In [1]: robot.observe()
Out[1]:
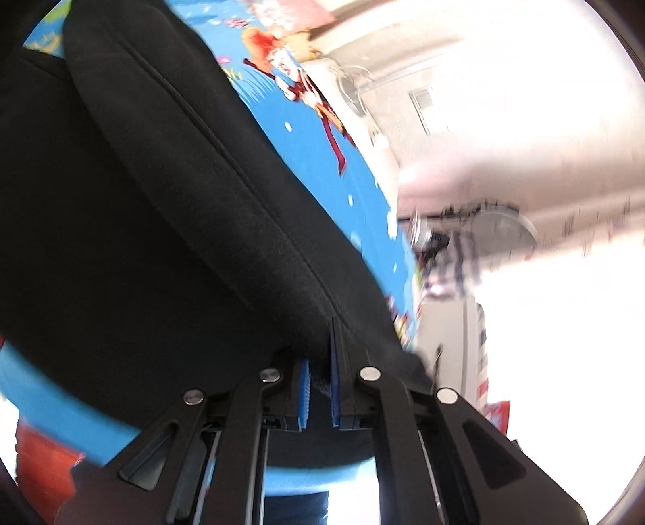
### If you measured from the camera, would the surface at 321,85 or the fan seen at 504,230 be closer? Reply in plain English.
The surface at 321,85 is nearer.

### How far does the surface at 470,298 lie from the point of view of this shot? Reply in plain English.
Roughly 59.2 cm.

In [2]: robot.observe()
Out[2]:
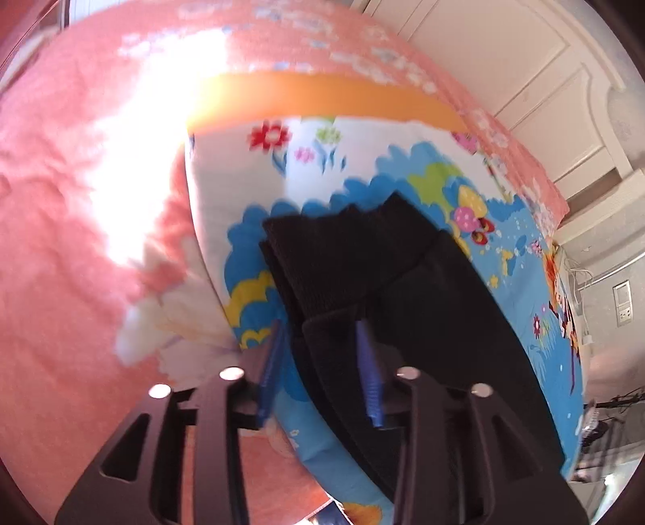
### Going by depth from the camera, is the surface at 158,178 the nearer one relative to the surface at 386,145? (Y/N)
Y

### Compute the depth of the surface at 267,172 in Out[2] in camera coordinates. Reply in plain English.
I'd estimate 20.3 cm.

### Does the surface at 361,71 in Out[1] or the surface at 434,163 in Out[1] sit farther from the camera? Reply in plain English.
The surface at 434,163 in Out[1], I'd say.

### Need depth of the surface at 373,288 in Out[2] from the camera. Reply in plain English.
15.4 cm or so.

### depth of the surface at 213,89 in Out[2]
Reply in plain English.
It's about 22.6 cm away.

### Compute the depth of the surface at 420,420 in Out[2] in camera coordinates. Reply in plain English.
5.3 cm from the camera.

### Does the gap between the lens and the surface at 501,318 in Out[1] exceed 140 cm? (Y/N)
N

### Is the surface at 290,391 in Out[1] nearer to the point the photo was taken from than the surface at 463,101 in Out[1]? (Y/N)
Y

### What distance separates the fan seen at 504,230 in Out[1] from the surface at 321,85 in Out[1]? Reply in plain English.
Roughly 71.6 cm in a straight line.

